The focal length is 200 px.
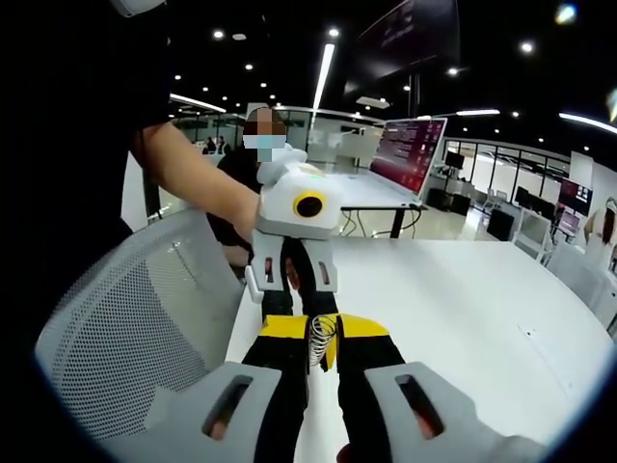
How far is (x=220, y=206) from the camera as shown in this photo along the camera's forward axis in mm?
247

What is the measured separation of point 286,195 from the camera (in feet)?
0.548

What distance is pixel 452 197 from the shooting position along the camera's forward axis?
425.0 cm

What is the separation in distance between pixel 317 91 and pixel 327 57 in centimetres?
179.5

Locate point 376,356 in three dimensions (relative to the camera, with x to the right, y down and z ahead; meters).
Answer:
(0.023, 0.050, 0.067)

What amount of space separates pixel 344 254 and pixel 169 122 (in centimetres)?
48.2

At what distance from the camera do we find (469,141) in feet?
14.919

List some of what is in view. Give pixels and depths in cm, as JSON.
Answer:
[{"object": "spring", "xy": [322, 333], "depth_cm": 11.4}]

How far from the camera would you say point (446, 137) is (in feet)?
16.639

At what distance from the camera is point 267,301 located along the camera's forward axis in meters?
0.152

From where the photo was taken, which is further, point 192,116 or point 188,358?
point 192,116

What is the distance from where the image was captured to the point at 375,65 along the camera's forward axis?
116.41 inches

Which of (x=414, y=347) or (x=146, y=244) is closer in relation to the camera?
(x=146, y=244)

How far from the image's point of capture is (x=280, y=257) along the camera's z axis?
0.183 metres

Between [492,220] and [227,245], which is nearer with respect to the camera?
[227,245]

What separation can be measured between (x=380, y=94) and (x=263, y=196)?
542.4cm

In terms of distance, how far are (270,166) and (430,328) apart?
1.151ft

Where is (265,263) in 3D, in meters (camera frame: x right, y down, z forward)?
(-0.044, 0.031, 0.173)
